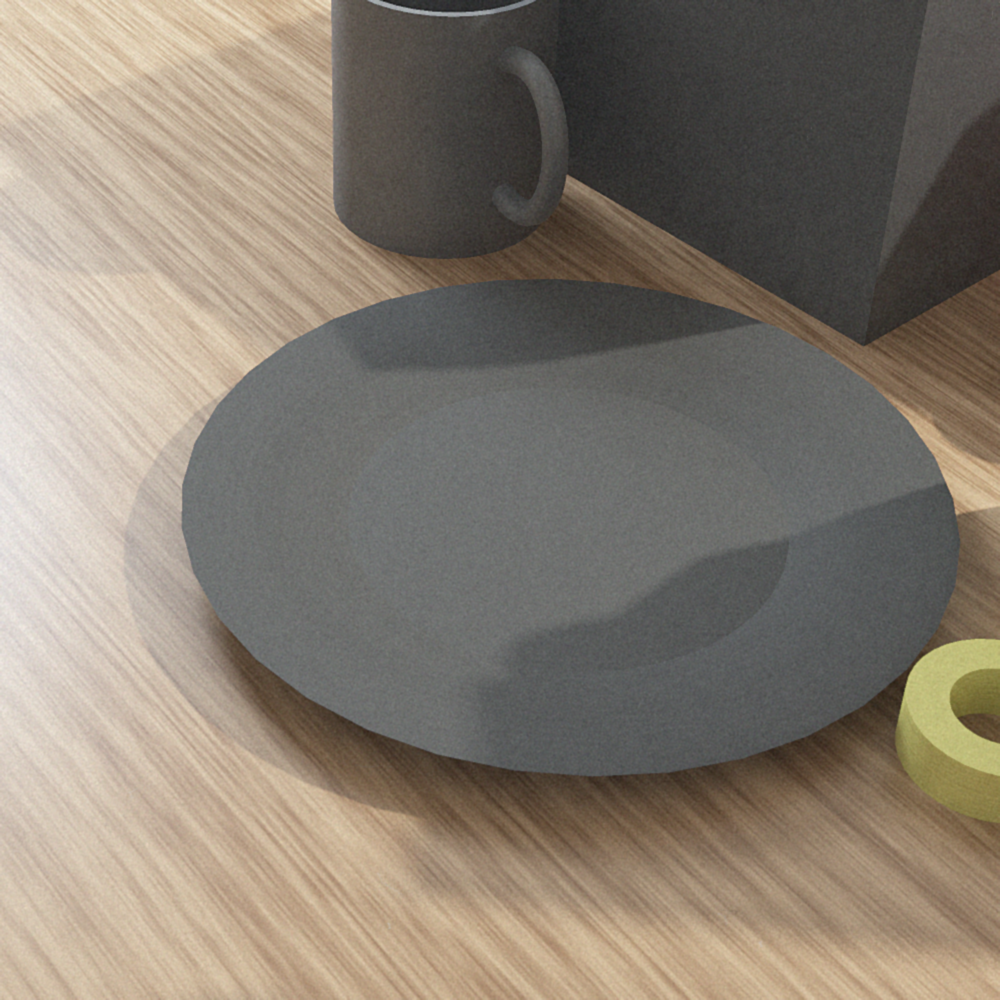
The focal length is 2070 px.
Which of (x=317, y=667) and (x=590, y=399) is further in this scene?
(x=590, y=399)

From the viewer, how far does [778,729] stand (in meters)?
0.600

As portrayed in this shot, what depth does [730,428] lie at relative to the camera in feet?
2.388

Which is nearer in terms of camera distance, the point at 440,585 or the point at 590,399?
the point at 440,585

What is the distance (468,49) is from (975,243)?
8.28 inches

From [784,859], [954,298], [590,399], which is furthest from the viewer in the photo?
[954,298]

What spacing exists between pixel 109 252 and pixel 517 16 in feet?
0.607

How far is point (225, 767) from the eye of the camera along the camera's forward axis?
0.600 metres

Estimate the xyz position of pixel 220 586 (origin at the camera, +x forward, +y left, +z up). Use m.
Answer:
(0.638, 0.086, -0.027)

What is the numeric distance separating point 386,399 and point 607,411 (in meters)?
0.078

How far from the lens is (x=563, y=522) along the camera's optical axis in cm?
68.6

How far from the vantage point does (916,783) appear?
0.606 meters

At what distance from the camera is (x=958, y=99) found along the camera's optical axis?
737 mm

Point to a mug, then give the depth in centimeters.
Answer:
[446, 123], 77.7 centimeters

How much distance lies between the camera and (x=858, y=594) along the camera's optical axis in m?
0.653

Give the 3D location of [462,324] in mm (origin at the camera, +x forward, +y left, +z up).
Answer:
(758, 14, 64)

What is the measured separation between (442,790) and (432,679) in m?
0.036

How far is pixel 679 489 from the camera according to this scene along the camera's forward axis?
2.303 ft
